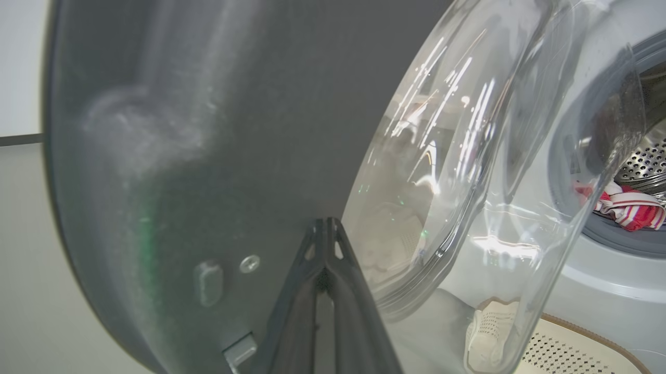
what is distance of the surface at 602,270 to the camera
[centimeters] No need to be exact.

Approximately 38 centimeters.

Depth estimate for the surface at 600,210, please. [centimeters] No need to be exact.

Approximately 39 centimeters.

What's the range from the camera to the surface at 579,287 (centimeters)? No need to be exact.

Approximately 40 centimeters.

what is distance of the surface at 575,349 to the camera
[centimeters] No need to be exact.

Approximately 42 centimeters.

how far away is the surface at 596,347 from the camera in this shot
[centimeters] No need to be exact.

Approximately 40 centimeters.

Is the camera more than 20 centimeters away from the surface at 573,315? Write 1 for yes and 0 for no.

1

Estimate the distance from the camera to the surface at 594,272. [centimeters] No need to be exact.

Approximately 39 centimeters.

